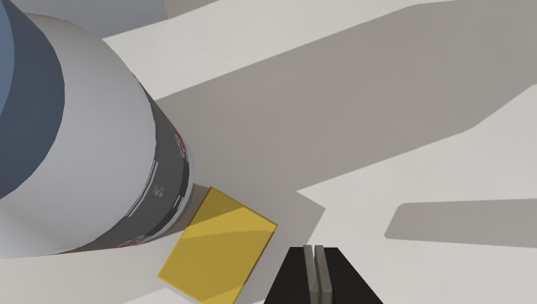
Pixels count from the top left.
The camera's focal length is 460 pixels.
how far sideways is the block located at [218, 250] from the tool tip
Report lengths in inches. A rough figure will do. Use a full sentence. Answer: The horizontal offset in the image from the tool tip to the block located at [218, 250] is 1in left.
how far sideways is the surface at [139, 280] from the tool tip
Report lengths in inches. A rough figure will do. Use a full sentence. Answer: The horizontal offset in the image from the tool tip to the surface at [139, 280] is 2in left.
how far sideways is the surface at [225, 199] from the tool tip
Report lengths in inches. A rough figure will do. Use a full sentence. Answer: The horizontal offset in the image from the tool tip to the surface at [225, 199] is 1in left.
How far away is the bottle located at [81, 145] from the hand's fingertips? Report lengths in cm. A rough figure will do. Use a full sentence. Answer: Distance from the claw tips to the bottle located at [81, 145] is estimated at 7cm.
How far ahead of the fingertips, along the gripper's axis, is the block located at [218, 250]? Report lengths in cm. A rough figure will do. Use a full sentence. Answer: The remaining forward travel before the fingers are even with the block located at [218, 250] is 1cm.
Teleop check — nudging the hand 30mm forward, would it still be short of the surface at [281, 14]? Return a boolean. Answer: True
